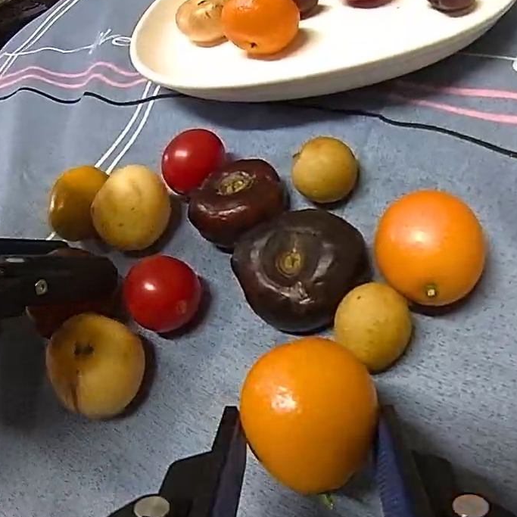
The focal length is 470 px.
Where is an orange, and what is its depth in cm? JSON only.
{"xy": [308, 400], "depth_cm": 10.2}
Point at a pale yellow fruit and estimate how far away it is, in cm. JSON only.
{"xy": [375, 315], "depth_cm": 14.3}
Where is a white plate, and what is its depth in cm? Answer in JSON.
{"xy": [346, 45], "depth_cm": 23.7}
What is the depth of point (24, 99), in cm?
33.8
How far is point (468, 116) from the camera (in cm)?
19.3
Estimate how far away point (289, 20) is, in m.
0.224
